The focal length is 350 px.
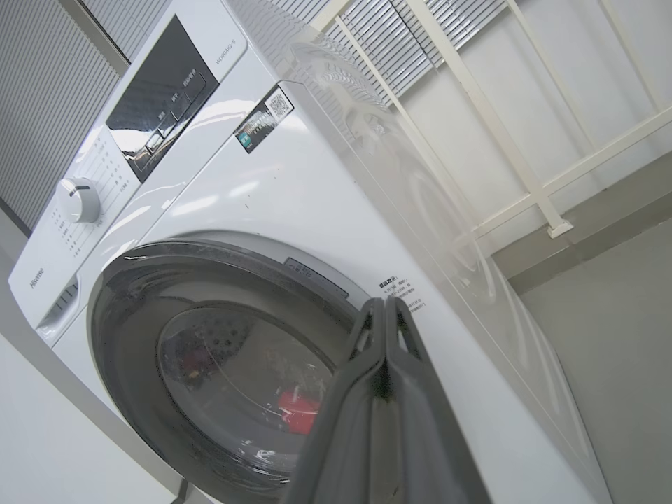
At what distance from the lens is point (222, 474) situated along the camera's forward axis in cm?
53.5

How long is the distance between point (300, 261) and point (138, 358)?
31.3cm

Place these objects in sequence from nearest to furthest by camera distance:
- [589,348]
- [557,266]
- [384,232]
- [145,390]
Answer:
[384,232] → [145,390] → [589,348] → [557,266]

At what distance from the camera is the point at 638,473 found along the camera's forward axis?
429mm

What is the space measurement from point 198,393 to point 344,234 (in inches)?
14.74

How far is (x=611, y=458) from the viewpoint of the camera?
0.47 metres

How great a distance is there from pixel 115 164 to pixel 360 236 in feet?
0.93

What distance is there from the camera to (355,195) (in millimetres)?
324

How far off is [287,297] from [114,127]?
261 millimetres

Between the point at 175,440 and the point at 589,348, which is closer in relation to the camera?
the point at 175,440

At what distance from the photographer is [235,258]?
13.24 inches

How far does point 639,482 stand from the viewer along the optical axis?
16.52 inches

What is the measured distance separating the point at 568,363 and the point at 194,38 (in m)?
0.87

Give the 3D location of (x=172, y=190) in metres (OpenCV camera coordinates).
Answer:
(-0.172, -0.064, 0.387)

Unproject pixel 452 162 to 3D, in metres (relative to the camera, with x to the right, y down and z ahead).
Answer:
(0.412, -0.316, 1.198)

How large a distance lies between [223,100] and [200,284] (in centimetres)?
18.5

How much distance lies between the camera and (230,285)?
36.1cm

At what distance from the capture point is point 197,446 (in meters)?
0.54

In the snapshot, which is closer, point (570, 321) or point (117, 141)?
point (117, 141)

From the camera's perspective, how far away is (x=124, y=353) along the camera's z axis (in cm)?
47.6

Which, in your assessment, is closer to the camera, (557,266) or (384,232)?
(384,232)

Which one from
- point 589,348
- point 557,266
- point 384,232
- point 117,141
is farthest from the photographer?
point 557,266

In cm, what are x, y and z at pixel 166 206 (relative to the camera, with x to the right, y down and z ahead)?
(-18.3, -4.8, 39.6)
